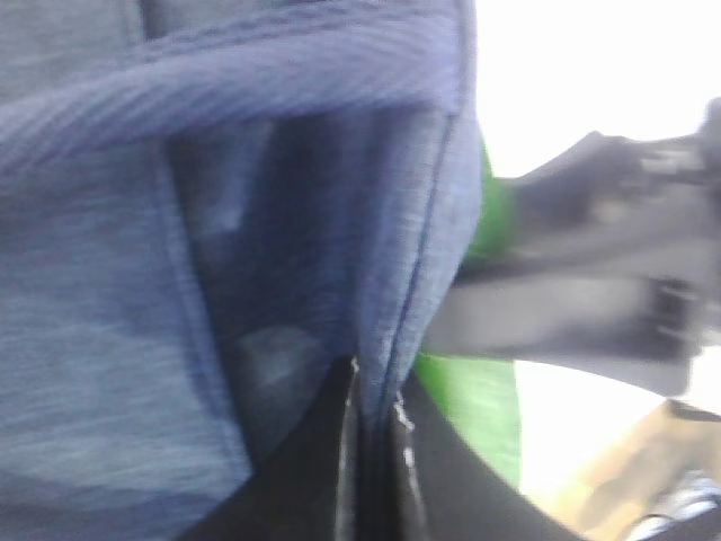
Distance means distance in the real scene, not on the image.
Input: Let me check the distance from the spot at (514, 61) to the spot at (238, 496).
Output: They're about 32 cm apart.
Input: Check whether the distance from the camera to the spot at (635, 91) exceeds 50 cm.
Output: no
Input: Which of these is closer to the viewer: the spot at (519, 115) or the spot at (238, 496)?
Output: That would be the spot at (238, 496).
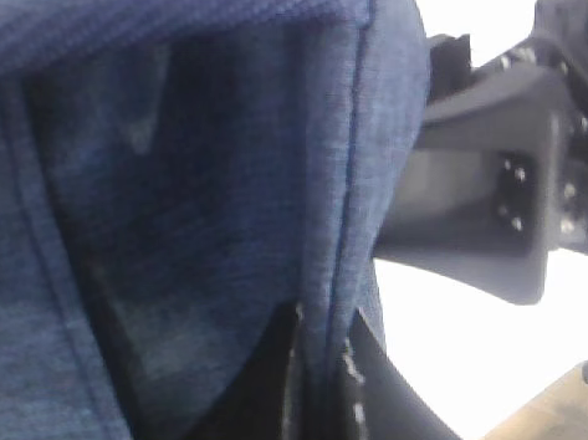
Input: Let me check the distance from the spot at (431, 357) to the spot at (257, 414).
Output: They're about 33 cm apart.
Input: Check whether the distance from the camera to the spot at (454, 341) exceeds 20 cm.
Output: yes
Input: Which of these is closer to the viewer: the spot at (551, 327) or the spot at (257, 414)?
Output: That would be the spot at (257, 414).
